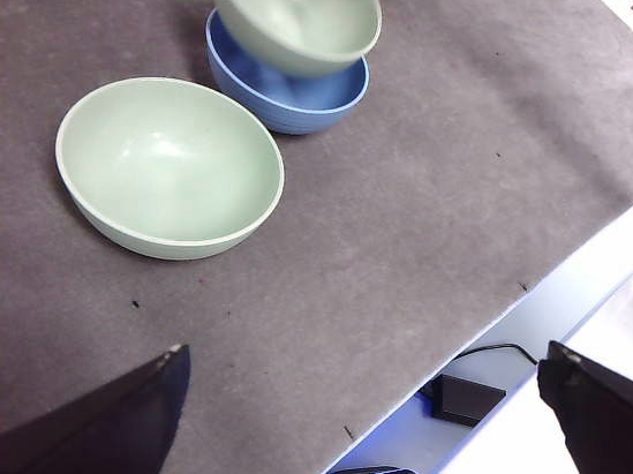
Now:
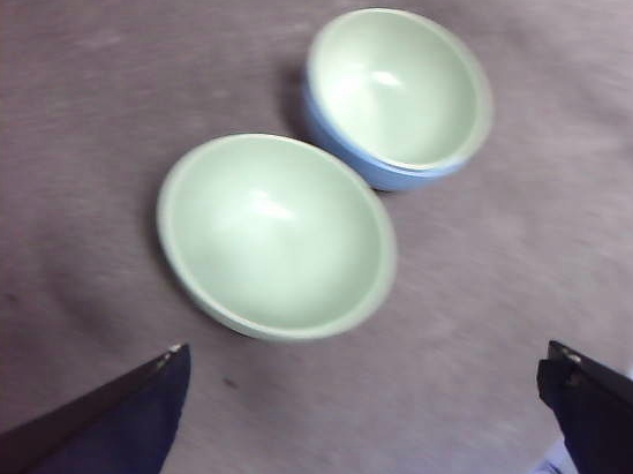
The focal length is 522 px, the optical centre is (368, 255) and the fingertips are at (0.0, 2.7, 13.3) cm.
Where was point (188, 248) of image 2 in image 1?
[88, 182]
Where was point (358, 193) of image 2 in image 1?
[255, 128]
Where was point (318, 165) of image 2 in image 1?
[214, 104]
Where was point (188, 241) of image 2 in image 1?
[87, 176]
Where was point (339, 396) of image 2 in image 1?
[244, 311]
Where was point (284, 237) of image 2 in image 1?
[182, 172]
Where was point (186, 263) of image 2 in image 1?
[84, 195]
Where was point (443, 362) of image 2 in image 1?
[348, 281]
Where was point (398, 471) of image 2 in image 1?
[302, 371]
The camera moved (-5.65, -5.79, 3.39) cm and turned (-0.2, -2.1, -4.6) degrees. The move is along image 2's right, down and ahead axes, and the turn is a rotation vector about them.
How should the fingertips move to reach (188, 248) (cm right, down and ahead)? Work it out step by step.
Same point in image 1: (88, 182)
Lens distortion: small
With the camera's turn undone = (88, 182) rotated by (0.2, 2.1, 4.6) degrees = (119, 160)
Disparity in y = 160 − 248 = -88 px
Pixels from centre = 160 − 255 = -95 px
Depth = (focal length × move down − pixels from centre × move ahead) / disparity = (522 × (-5.79) − (-95) × 3.39) / (-88) = (-3022.38 − (-322.05)) / (-88) = -2700.33 / (-88) = 30.7 cm
Right of the camera = (x − centre x) × depth / focal length = (188 − 368) × 30.7 / 522 = -10.6 cm
Down from the camera = (y − centre y) × depth / focal length = (248 − 255) × 30.7 / 522 = -0.4 cm
Offset = (right, down, depth) − fingertips = (-10.6, -0.4, 30.7) − (0.0, 2.7, 13.3) = (-10.6, -3.1, 17.4) cm
Would the fingertips close on that exact spot? no
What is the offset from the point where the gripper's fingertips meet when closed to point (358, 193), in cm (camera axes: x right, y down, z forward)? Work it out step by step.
Same point in image 1: (255, 128)
Lens distortion: small
With the camera's turn undone = (255, 128) rotated by (0.2, 2.1, 4.6) degrees = (285, 119)
Disparity in y = 119 − 193 = -74 px
Pixels from centre = 119 − 255 = -136 px
Depth = (focal length × move down − pixels from centre × move ahead) / disparity = (522 × (-5.79) − (-136) × 3.39) / (-74) = (-3022.38 − (-461.04)) / (-74) = -2561.34 / (-74) = 34.6 cm
Right of the camera = (x − centre x) × depth / focal length = (358 − 368) × 34.6 / 522 = -0.7 cm
Down from the camera = (y − centre y) × depth / focal length = (193 − 255) × 34.6 / 522 = -4.1 cm
Offset = (right, down, depth) − fingertips = (-0.7, -4.1, 34.6) − (0.0, 2.7, 13.3) = (-0.7, -6.8, 21.3) cm
Would the fingertips close on that exact spot? no
